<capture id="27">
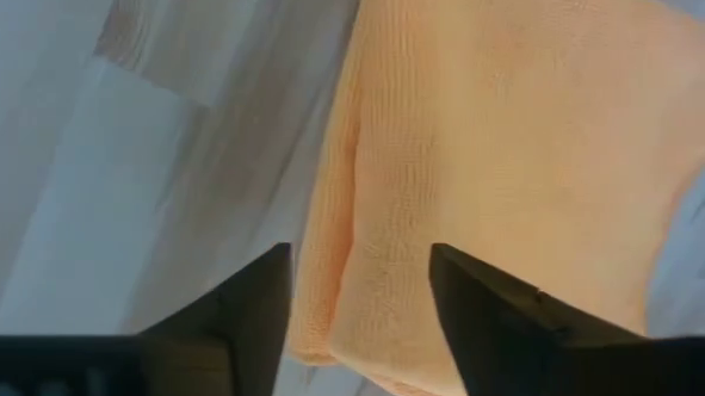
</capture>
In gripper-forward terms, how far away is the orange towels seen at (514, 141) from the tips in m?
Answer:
Approx. 0.060 metres.
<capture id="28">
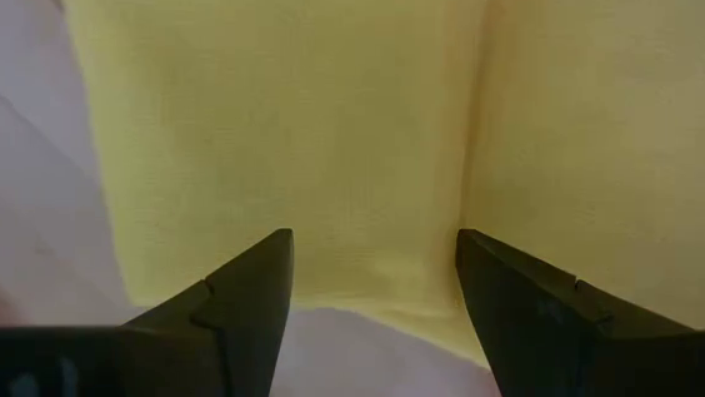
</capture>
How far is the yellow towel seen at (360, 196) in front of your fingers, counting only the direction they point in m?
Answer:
0.017 metres along the approach axis.
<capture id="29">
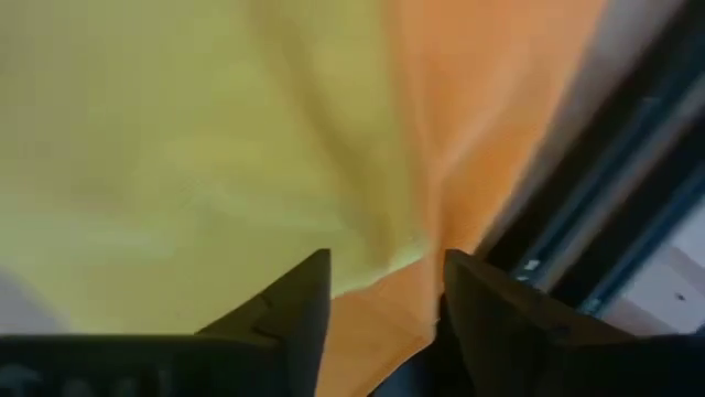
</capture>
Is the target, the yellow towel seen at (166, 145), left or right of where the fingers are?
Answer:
The yellow towel seen at (166, 145)? left.
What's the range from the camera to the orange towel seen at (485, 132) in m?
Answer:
Close to 0.151 metres.
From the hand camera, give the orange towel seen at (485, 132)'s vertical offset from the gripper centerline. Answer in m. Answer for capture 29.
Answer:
Target offset 0.029 metres up.
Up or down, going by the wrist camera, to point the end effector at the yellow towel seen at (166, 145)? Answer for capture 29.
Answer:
Up, toward the yellow towel seen at (166, 145).
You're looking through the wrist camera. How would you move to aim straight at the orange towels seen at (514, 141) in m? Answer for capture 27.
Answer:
0.067 metres right and 0.019 metres up.
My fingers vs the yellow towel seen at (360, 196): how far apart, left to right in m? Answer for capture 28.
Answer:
Around 0.003 metres left.
